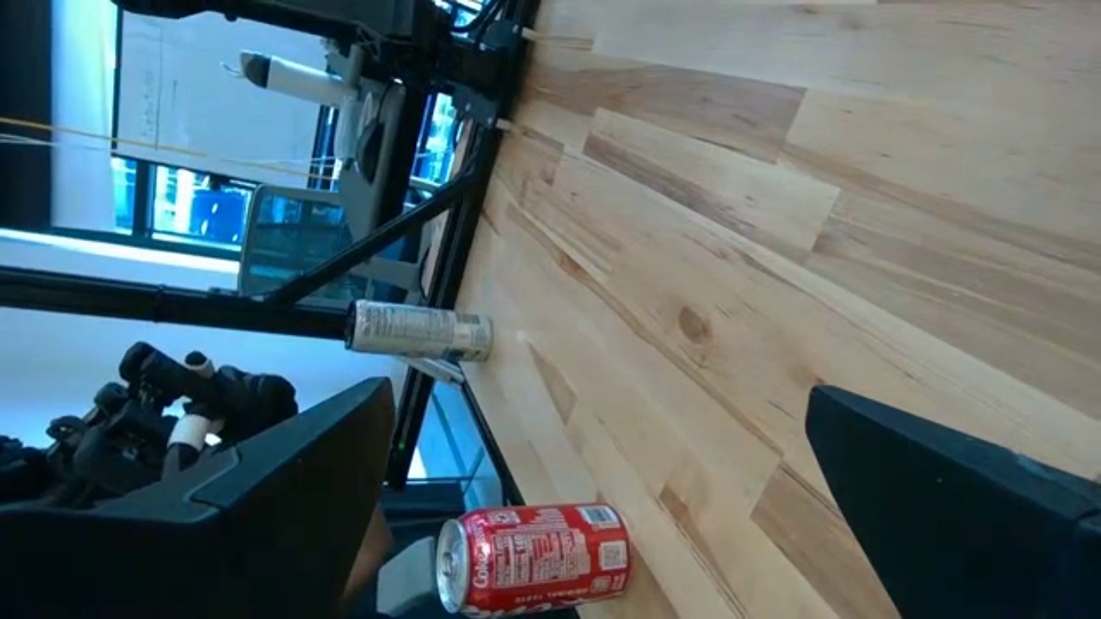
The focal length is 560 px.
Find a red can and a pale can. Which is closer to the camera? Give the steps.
Red can: pixel (528, 559), depth ≈ 34.6 cm
Pale can: pixel (396, 329), depth ≈ 62.4 cm
Depths: 34.6 < 62.4
Closer: red can
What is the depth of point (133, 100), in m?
2.413
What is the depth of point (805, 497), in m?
0.278
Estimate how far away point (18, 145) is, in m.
2.523
